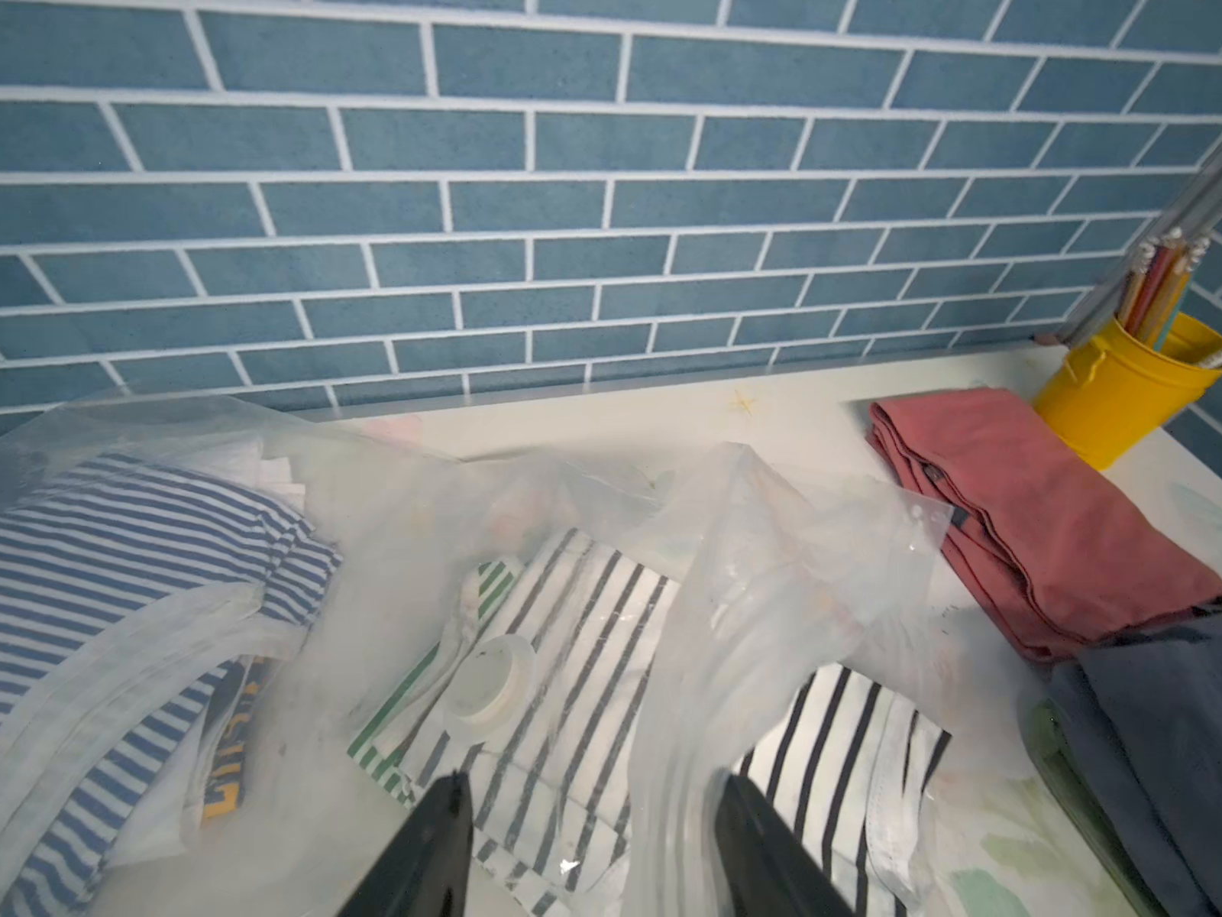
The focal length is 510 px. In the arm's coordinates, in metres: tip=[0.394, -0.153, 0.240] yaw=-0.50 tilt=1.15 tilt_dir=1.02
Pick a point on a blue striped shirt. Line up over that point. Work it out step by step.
Blue striped shirt: pixel (72, 556)
Where the gripper would land: (546, 858)
Offset right in the image ≈ -0.303 m
Offset up in the image ≈ 0.141 m
Image right, in the arm's axes = (cos(yaw), sin(yaw)) = (cos(-0.50), sin(-0.50)) = (0.878, -0.479)
Image up, in the arm's axes = (-sin(yaw), cos(yaw)) = (0.479, 0.878)
Move = offset right × image right + offset up × image up = -0.303 × (0.878, -0.479) + 0.141 × (0.479, 0.878) = (-0.198, 0.269) m
Target = tip + move = (0.394, -0.153) + (-0.198, 0.269) = (0.196, 0.116) m
Length of the move = √((-0.198)² + 0.269²) = 0.334 m
Already lined up (within 0.02 m)? 0.334 ≥ 0.02, so no
